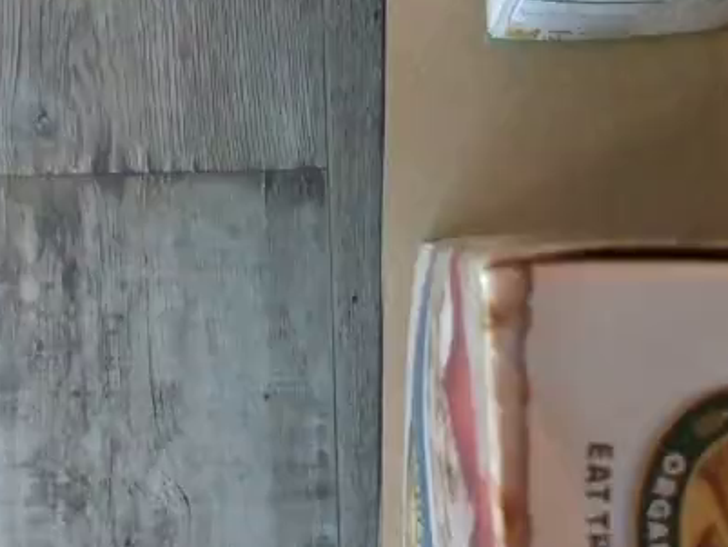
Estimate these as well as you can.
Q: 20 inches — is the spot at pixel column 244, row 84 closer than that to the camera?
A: yes
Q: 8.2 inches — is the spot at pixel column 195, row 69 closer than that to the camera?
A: no
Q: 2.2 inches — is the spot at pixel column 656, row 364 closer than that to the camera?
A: no
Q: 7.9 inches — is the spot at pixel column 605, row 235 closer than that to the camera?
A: no
